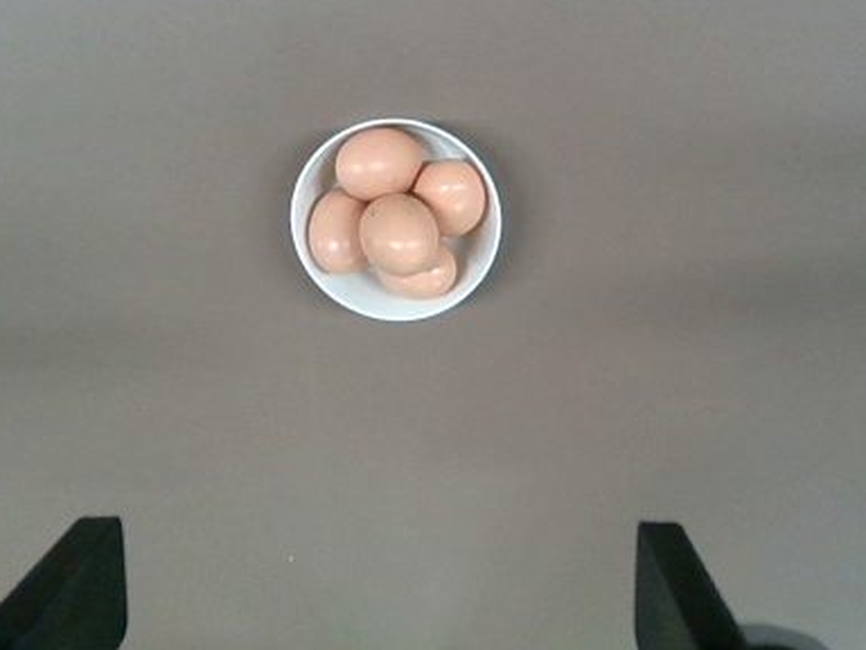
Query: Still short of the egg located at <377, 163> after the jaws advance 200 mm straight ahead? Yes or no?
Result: yes
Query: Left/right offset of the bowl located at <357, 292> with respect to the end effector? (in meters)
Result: 0.037 m to the left
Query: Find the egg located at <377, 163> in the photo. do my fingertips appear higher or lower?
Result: lower
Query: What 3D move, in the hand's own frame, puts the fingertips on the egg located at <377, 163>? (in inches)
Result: 0.9 in to the left, then 2.2 in up, then 12.7 in forward
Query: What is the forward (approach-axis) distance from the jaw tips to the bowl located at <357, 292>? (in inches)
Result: ~13.7 in
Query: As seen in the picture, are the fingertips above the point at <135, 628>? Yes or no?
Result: yes
